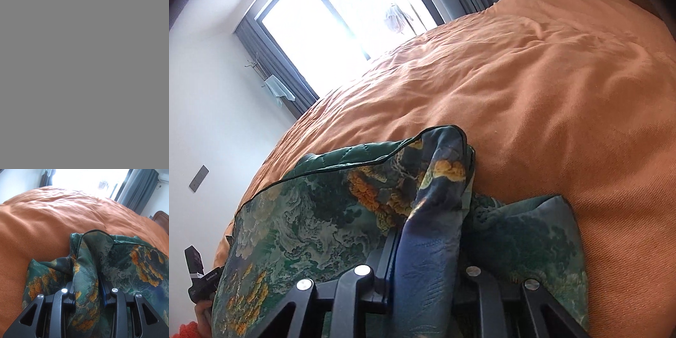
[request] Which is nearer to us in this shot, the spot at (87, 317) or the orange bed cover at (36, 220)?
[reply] the spot at (87, 317)
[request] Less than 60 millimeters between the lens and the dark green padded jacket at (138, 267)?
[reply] no
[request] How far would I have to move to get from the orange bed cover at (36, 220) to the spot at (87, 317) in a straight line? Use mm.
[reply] 166 millimeters
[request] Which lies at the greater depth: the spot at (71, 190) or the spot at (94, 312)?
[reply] the spot at (71, 190)
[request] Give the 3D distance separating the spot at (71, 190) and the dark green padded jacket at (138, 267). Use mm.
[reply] 751 millimeters
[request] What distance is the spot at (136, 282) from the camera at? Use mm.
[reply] 127 millimeters
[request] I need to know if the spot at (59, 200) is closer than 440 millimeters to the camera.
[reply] yes
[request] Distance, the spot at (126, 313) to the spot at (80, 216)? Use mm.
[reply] 217 millimeters
